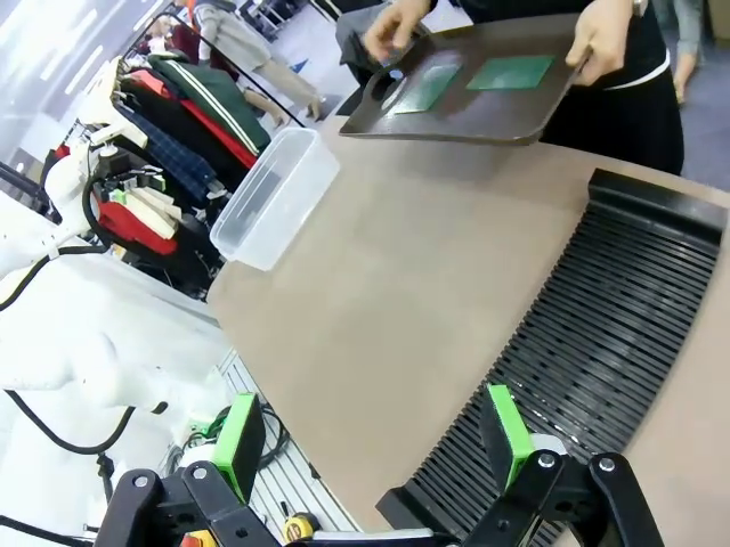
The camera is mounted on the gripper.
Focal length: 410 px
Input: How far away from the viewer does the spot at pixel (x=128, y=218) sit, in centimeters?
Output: 182.7 cm
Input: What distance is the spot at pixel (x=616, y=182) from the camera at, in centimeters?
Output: 41.6 cm
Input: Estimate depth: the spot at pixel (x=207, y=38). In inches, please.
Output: 100.1 in
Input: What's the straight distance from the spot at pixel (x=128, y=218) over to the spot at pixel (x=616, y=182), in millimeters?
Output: 2066 mm
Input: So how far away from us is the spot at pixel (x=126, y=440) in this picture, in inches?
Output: 51.4 in
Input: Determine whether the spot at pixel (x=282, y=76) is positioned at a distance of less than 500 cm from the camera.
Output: yes
